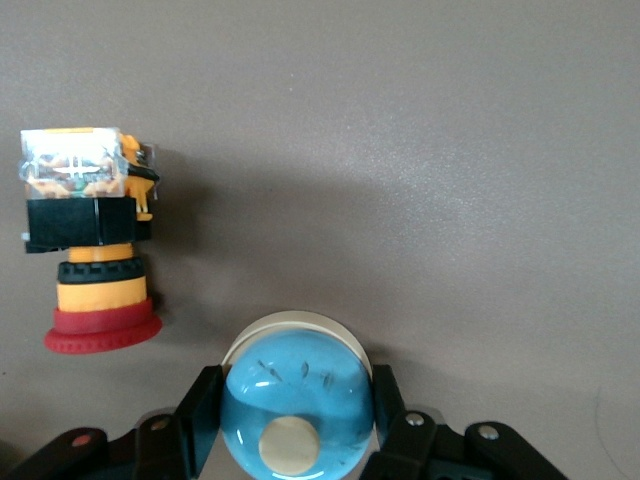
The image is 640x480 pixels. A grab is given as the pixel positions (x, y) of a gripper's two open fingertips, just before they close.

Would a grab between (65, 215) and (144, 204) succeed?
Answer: No

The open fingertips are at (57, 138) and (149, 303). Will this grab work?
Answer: No

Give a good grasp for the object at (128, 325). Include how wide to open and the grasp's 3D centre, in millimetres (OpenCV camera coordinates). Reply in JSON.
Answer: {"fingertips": [[16, 191], [191, 253]], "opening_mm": 72, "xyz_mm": [-85, -7, 150]}

